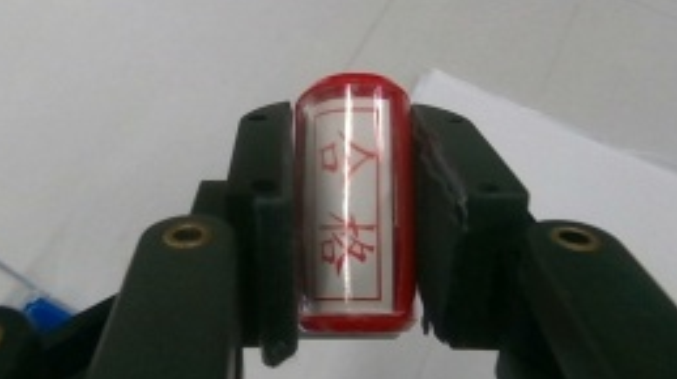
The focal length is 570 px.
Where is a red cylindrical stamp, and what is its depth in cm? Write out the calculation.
Pixel: (354, 215)
Endpoints: (350, 74), (357, 330)
Size in the image = √((357 - 350)² + (330 - 74)²) = 256 px
True size ≈ 4.7 cm
Depth = focal length · true size / size in the image = 570 · 4.7 / 256 = 10.5 cm
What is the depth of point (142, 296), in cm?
6.7
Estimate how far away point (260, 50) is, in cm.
28.7
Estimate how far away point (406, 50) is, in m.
0.29
